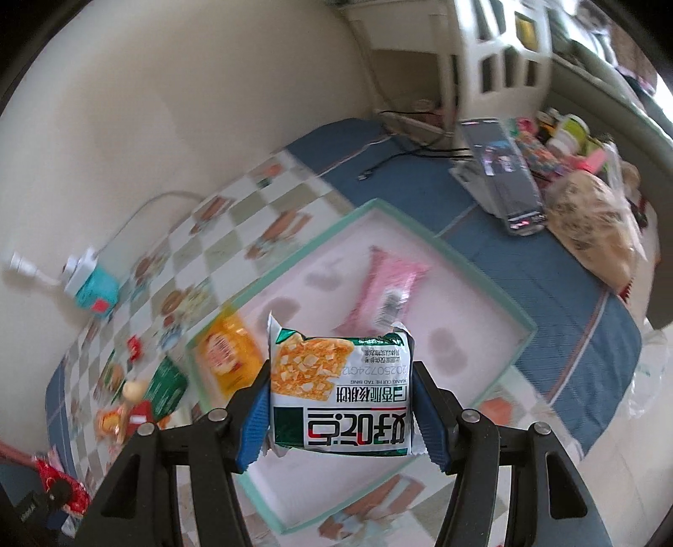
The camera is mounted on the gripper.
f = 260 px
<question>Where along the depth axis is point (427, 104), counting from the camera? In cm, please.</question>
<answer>Close to 47.0 centimetres.</answer>
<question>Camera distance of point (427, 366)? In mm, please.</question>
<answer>Approximately 220 millimetres.</answer>
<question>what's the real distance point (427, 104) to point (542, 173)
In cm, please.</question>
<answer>It's about 35.9 centimetres.</answer>
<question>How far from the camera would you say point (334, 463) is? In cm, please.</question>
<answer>Its depth is about 19.7 centimetres.</answer>
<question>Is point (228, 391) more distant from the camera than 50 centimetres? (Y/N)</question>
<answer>N</answer>
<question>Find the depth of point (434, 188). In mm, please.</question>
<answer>Depth: 324 millimetres.</answer>
